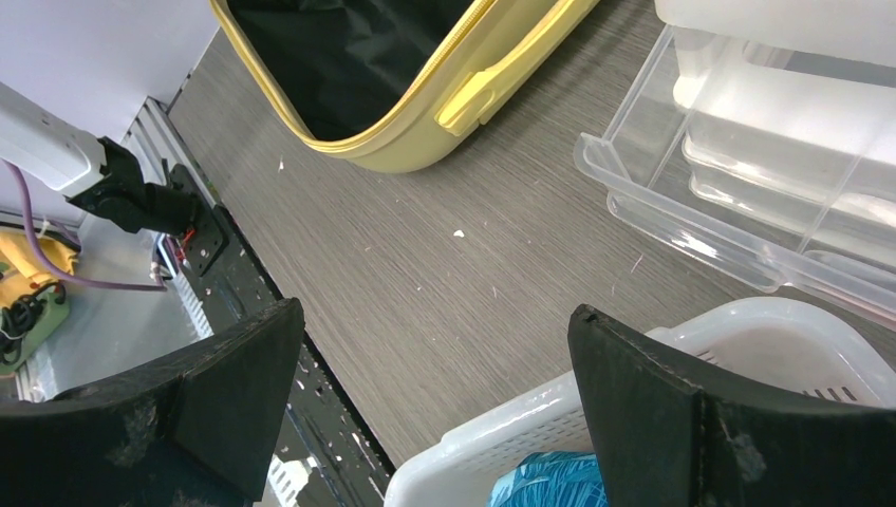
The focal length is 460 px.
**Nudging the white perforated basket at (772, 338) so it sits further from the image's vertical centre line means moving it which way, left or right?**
right

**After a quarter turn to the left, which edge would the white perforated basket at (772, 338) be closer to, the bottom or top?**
top

